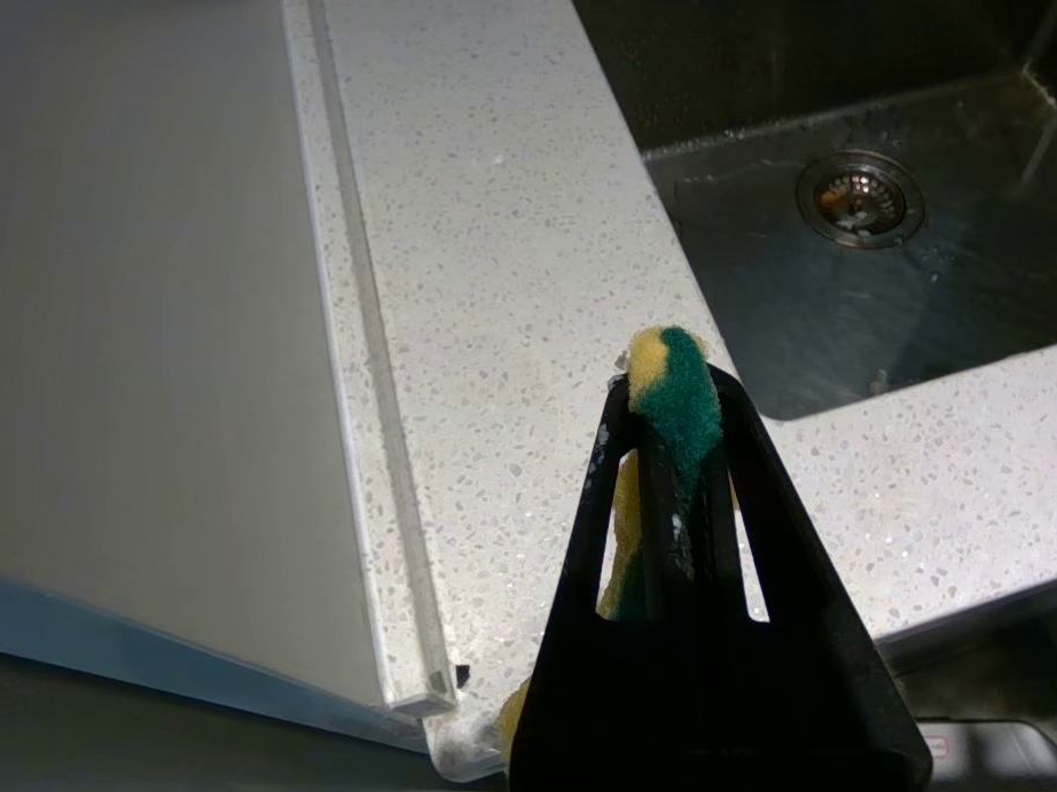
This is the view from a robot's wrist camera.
1. How far from the camera would you say the dark sink basin is? Reply in plain English.
The dark sink basin is at a depth of 73.2 cm.
2. Does the width of the drain exceed 8 cm? Write 1 for yes and 0 for no.
1
